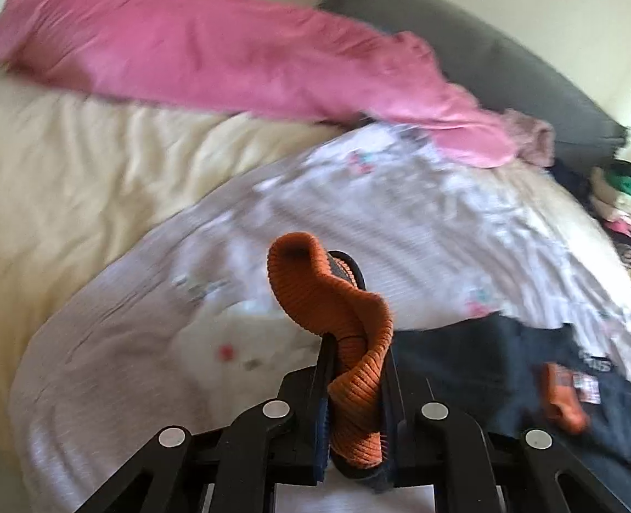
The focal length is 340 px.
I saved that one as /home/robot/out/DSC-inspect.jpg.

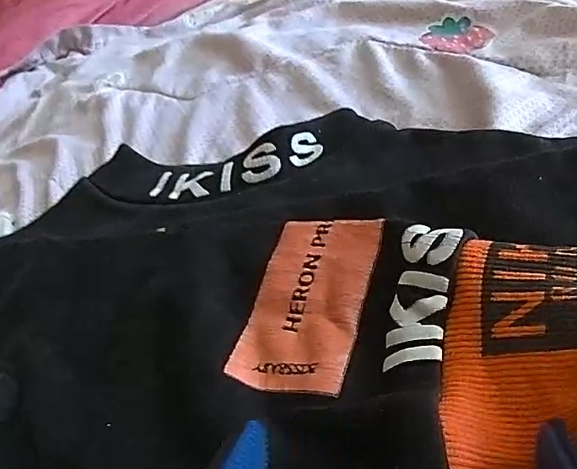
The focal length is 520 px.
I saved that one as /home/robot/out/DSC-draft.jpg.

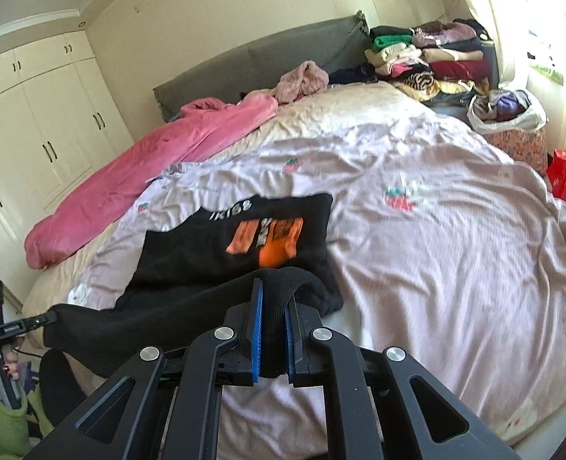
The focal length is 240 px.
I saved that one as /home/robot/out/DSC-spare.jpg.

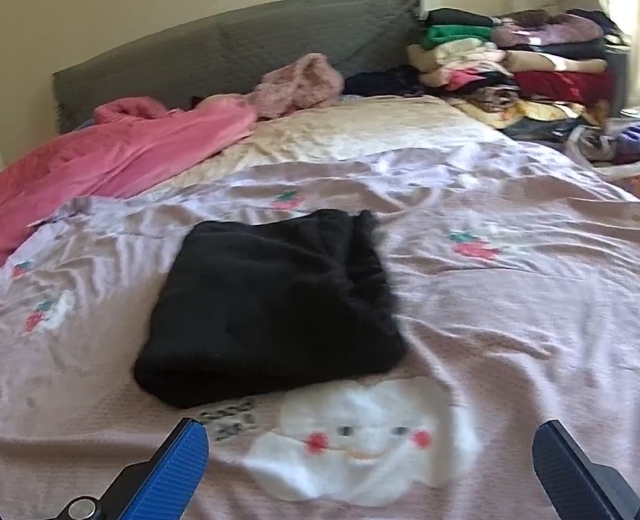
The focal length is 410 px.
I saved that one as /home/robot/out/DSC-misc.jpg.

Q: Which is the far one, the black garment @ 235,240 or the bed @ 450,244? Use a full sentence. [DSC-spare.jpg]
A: Between the bed @ 450,244 and the black garment @ 235,240, the one that lies farther from the camera is the black garment.
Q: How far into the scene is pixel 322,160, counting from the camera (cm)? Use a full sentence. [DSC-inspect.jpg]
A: Pixel 322,160 lies at roughly 50.6 centimetres from the camera.
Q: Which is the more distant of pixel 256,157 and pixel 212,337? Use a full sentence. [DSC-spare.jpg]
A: Of pixel 256,157 and pixel 212,337, the camera is farther from pixel 256,157.
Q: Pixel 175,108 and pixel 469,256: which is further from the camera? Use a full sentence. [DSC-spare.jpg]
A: Given pixel 175,108 and pixel 469,256, the farther one from the lens is pixel 175,108.
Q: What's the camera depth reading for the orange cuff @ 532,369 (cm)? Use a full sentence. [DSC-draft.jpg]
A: Relative to the camera, the orange cuff @ 532,369 sits at a depth of 12.0 centimetres.
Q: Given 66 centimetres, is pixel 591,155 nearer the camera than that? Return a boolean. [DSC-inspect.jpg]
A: False
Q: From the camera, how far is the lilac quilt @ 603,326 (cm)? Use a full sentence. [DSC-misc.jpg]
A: The depth of the lilac quilt @ 603,326 is 27.8 centimetres.
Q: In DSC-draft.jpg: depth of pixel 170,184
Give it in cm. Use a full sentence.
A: Pixel 170,184 lies at roughly 27.3 centimetres from the camera.
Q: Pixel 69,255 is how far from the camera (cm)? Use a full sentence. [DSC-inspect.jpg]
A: Pixel 69,255 is at a depth of 24.2 centimetres.
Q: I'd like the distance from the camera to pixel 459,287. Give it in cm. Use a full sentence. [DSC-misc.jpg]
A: The distance between the lens and pixel 459,287 is 35.2 centimetres.
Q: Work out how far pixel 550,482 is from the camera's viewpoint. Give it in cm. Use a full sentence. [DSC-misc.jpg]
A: The scene depth at pixel 550,482 is 7.9 centimetres.
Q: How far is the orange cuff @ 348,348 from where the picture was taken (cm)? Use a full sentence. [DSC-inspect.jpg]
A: Measured from the camera, the orange cuff @ 348,348 is 10.6 centimetres away.
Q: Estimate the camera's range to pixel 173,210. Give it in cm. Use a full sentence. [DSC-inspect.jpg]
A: Measured from the camera, pixel 173,210 is 33.2 centimetres away.
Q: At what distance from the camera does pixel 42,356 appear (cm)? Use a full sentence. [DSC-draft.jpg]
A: The z-distance from the camera to pixel 42,356 is 19.0 centimetres.
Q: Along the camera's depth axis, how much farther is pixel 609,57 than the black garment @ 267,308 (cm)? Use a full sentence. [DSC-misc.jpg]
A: Pixel 609,57 is more remote from the camera than the black garment @ 267,308 by 107.8 centimetres.
